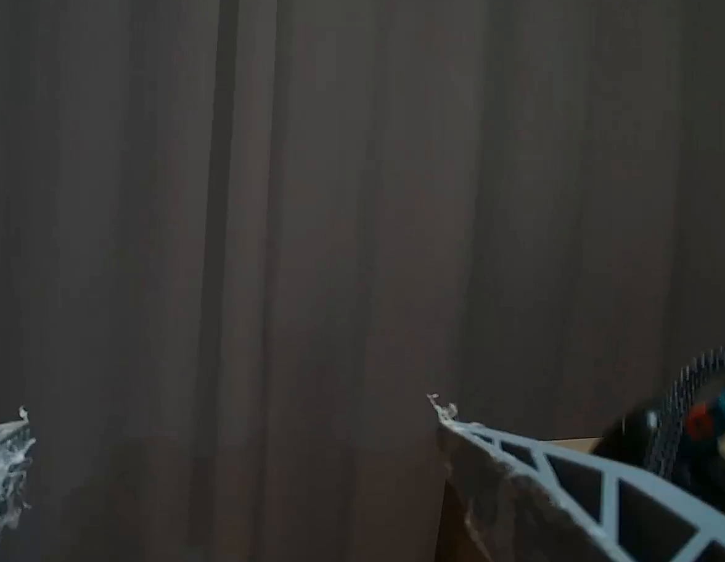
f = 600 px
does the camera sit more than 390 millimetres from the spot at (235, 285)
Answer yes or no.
Yes
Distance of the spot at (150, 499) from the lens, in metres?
About 1.003 metres.
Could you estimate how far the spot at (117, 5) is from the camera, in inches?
About 34.5 inches.
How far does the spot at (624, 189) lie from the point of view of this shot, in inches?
Estimated at 48.9 inches.
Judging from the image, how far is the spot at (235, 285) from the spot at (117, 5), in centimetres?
I'd say 49.4 centimetres.
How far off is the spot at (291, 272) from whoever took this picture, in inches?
Close to 39.9 inches.
